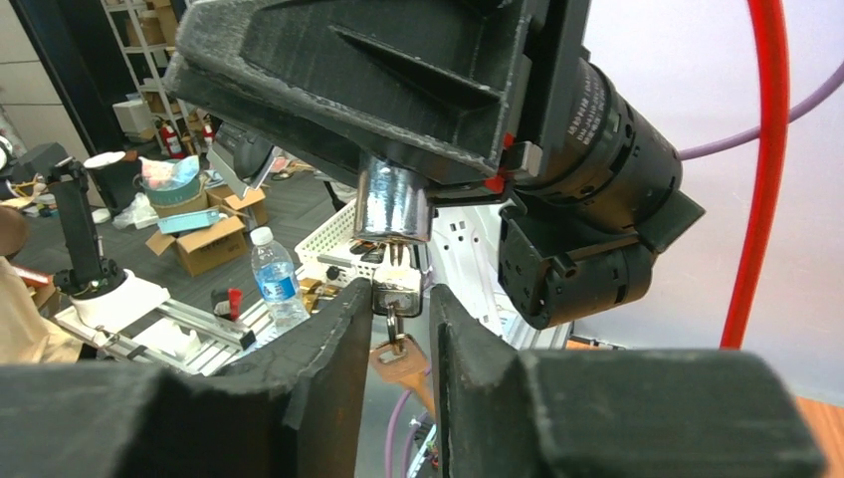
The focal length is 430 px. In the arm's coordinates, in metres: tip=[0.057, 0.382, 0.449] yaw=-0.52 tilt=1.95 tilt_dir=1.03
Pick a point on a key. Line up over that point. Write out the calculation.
Key: at (396, 279)
Going straight down, the gripper lands at: (400, 288)
Offset right in the image: about 0.001 m
Offset up in the image: about -0.013 m (measured parallel to the ground, though from here the point appears above the landing spot)
Image right, in the arm's axes = (cos(yaw), sin(yaw)) = (cos(-0.52), sin(-0.52)) = (0.868, -0.497)
Image up, in the arm's axes = (-sin(yaw), cos(yaw)) = (0.497, 0.868)
Move = offset right * image right + offset up * image up = 0.001 * (0.868, -0.497) + (-0.013) * (0.497, 0.868) = (-0.006, -0.012) m
New position = tip + move = (0.057, 0.382) + (-0.006, -0.012) = (0.051, 0.370) m
Length of the move = sqrt((-0.006)^2 + (-0.012)^2) = 0.013 m
Already lined up (within 0.02 m)? 0.013 < 0.02, so yes
